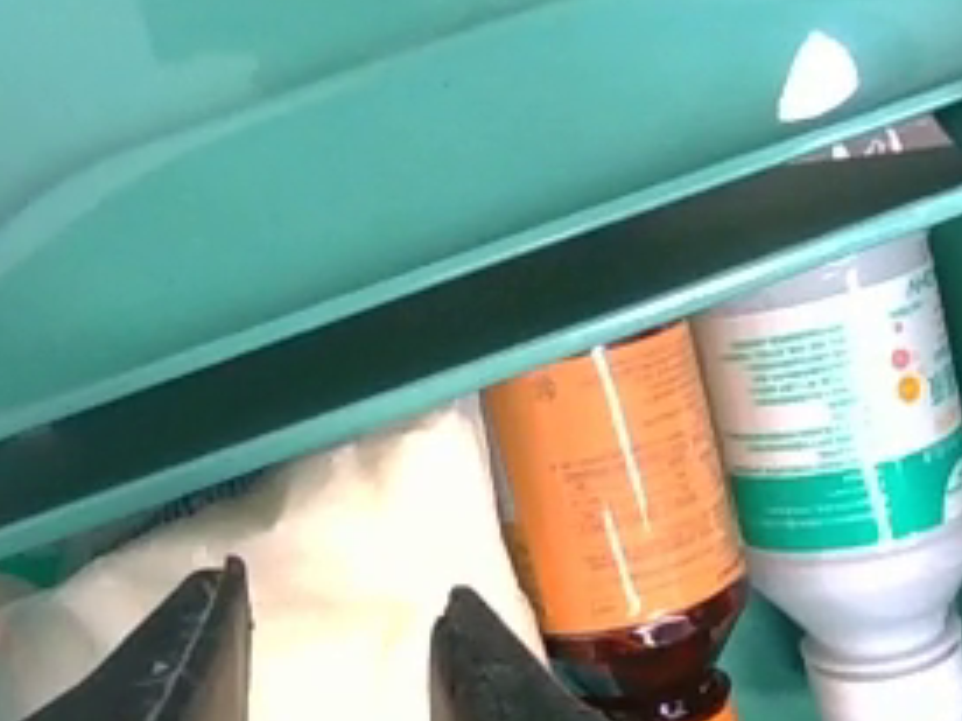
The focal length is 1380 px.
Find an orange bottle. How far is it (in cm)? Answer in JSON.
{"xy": [603, 442], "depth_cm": 23.0}
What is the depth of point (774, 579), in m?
0.249
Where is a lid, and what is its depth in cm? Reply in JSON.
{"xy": [907, 705], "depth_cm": 25.0}
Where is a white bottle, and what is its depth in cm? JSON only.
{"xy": [830, 365], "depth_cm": 23.1}
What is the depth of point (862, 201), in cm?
15.0
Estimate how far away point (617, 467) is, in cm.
23.0
